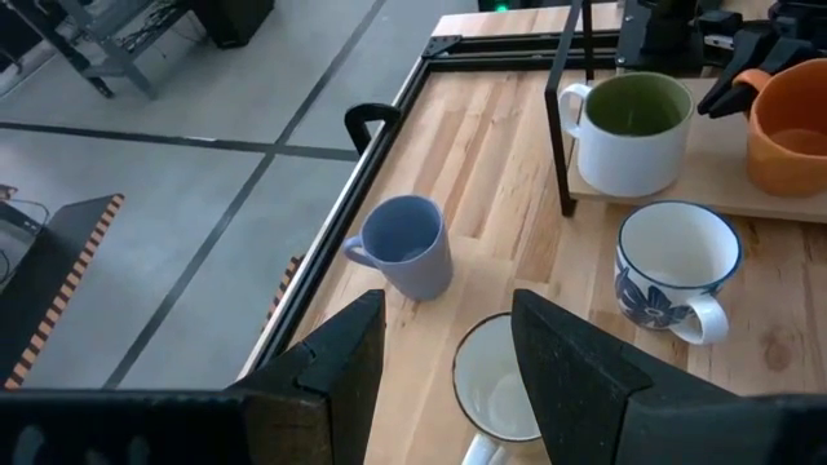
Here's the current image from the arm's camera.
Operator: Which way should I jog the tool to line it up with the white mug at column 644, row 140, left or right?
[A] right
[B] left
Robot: A
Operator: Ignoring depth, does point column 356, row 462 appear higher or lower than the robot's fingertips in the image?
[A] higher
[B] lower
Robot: B
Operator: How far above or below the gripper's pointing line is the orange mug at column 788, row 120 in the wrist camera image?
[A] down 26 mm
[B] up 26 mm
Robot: B
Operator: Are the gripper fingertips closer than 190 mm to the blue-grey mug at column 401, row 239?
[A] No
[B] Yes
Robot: A
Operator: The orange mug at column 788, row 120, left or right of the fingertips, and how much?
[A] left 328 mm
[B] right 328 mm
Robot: B
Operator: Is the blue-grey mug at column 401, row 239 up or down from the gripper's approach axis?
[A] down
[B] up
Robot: A
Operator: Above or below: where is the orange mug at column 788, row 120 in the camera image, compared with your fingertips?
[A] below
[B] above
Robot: B
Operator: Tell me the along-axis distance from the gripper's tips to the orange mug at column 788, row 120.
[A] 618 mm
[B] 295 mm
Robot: B
